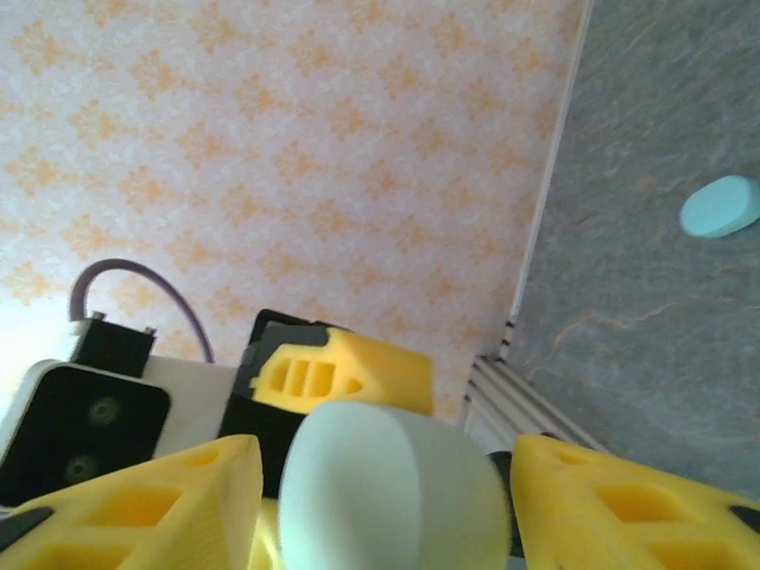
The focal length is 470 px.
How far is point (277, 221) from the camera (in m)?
0.650
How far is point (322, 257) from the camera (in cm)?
67.8
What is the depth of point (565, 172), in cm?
60.7
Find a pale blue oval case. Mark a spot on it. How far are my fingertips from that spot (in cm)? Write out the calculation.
Where the fingertips would meet: at (386, 455), depth ≈ 9.3 cm
Pale blue oval case: at (721, 206), depth ≈ 37.0 cm
Forward = object depth - fingertip depth = 37.0 - 9.3 = 27.7 cm
Right of the fingertips ≈ 27.1 cm
Down from the fingertips ≈ -9.6 cm
Distance = √(forward² + right² + down²) = √(27.7² + 27.1² + (-9.6)²) = 39.9 cm
